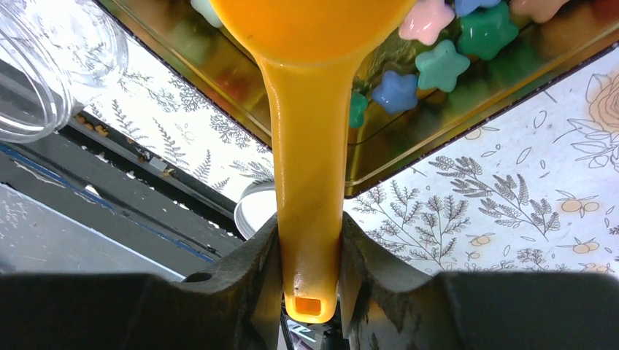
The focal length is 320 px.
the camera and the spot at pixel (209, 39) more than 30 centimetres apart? No
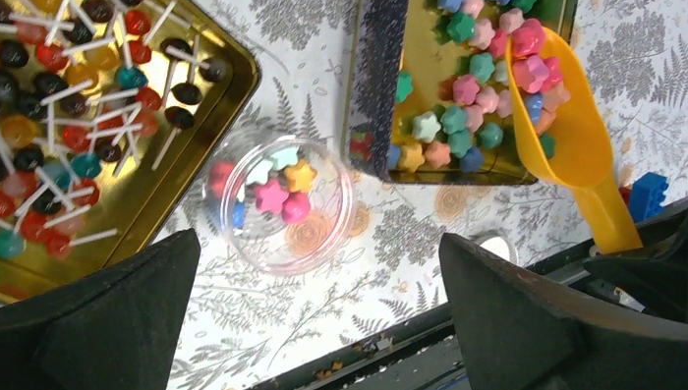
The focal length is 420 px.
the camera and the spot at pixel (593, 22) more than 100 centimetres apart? No
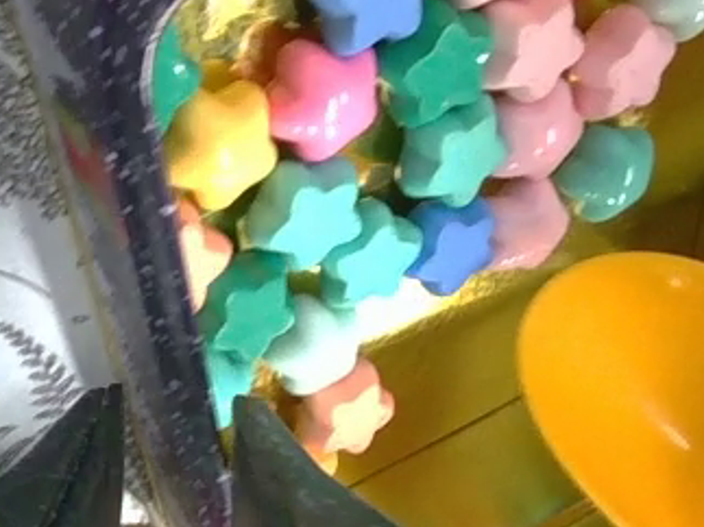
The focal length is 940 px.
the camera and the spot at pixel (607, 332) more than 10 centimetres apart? Yes
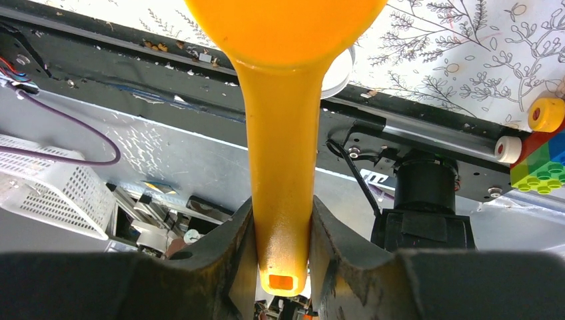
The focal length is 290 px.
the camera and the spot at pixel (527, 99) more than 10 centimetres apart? Yes
